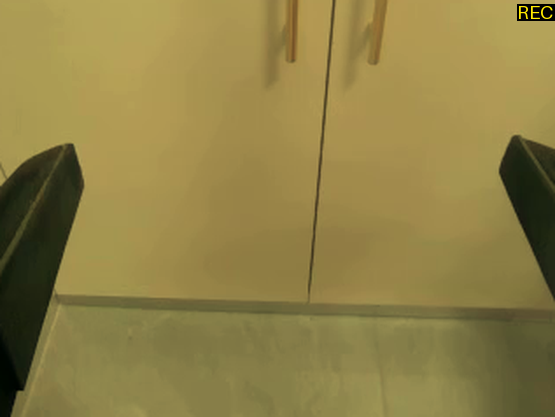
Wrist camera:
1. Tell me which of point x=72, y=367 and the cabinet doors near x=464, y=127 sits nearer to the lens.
cabinet doors near x=464, y=127
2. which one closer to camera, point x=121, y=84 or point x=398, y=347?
point x=121, y=84
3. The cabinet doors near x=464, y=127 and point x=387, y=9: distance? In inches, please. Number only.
6.8
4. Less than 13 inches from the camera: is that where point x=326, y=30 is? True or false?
False
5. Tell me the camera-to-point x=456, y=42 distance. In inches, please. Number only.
21.7
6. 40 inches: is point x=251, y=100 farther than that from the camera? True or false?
False
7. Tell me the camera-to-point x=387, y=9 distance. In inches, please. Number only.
20.7
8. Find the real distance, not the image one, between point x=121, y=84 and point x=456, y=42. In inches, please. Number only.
13.4
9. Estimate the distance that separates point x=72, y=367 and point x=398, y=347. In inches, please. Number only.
21.0
